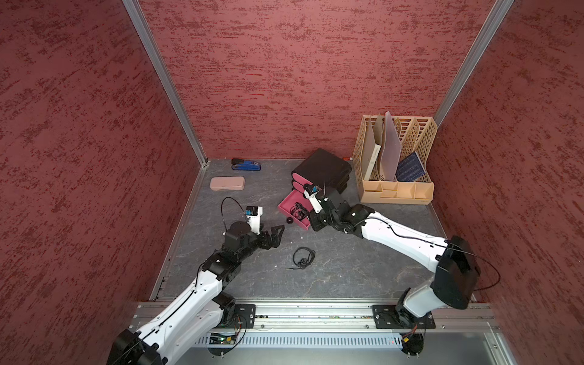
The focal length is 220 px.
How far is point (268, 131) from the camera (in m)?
1.122
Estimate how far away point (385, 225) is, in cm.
53.5
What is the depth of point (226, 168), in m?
1.196
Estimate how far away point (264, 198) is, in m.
1.073
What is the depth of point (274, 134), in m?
1.137
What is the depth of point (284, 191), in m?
1.104
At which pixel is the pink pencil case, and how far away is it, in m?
(217, 183), 1.108 m
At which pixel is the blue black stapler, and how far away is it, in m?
(238, 164), 1.187 m
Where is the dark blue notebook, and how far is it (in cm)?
(411, 168), 103.4 cm
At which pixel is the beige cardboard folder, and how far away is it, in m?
(371, 153), 0.912 m
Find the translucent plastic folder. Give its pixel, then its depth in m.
(392, 147), 1.013 m
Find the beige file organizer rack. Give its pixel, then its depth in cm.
(391, 155), 103.3 cm
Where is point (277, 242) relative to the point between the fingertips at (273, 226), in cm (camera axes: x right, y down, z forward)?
2.4, 3.6, -9.2
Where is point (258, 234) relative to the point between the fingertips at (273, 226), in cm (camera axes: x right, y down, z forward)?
-3.6, 0.7, -9.7
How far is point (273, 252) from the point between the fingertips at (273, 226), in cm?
15.2
